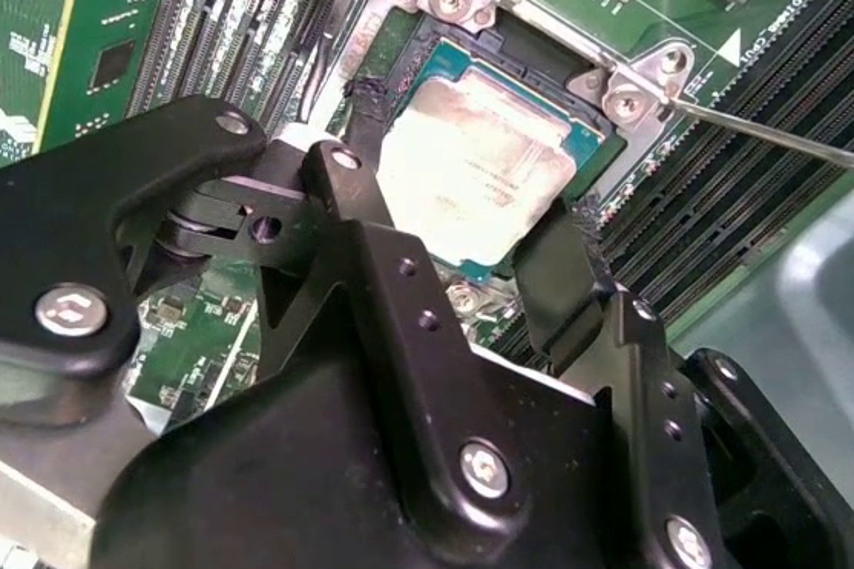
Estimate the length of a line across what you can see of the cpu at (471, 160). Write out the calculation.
Actual size ≈ 4.3 cm
Opposite edges: (398, 115), (546, 207)
Size in pixels = √((546 - 398)² + (207 - 115)²) = 174 px
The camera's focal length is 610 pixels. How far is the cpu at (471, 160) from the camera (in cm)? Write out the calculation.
Depth = focal length × actual size / size in pixels = 610 × 4.3 / 174 = 15.1 cm
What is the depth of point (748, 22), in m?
0.131
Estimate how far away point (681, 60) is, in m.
0.137
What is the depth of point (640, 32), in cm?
13.4
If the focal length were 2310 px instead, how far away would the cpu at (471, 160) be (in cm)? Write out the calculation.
Depth = focal length × actual size / size in pixels = 2310 × 4.3 / 174 = 57.1 cm
